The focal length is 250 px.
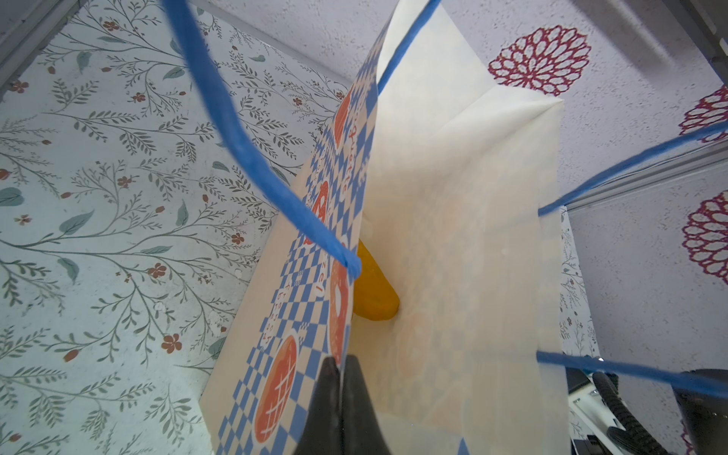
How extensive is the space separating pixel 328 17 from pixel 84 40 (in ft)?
1.143

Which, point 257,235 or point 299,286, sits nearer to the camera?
point 299,286

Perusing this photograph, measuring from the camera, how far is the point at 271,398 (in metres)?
0.124

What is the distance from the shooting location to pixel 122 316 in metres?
0.263

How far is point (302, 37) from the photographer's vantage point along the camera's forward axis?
47.7 centimetres

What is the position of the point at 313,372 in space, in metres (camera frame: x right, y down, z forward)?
(-0.011, 0.054, 0.100)

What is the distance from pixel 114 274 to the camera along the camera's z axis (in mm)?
270

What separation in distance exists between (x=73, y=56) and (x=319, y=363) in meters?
0.460

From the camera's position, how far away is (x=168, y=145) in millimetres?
330

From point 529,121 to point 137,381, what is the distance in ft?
1.390

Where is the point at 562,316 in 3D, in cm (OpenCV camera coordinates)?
(50.7, 19.5, 58.3)

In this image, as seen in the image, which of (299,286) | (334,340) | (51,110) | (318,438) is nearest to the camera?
(318,438)

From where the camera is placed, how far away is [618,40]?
1.376 ft

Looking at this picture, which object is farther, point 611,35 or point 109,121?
point 611,35

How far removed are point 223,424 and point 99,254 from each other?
22.3 cm

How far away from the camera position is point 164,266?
0.291m

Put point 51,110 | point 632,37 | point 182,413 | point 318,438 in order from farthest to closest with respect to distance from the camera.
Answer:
point 632,37 → point 51,110 → point 182,413 → point 318,438

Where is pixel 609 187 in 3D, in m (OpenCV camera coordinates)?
(0.731, -0.097, 0.695)

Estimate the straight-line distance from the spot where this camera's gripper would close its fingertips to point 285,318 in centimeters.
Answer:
6.2

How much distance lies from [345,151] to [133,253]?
28.2cm

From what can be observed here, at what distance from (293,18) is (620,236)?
0.929m

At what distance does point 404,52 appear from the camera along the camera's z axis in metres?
0.154

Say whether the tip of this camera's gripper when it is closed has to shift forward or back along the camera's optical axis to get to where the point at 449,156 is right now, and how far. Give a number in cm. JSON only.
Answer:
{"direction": "forward", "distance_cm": 14.7}

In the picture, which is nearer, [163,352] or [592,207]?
[163,352]

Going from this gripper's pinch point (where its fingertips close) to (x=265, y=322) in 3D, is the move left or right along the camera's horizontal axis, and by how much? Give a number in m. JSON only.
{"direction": "left", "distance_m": 0.053}

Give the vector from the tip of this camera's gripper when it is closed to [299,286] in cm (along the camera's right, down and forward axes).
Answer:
(-2.4, -1.9, 5.2)

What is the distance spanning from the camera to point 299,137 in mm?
420
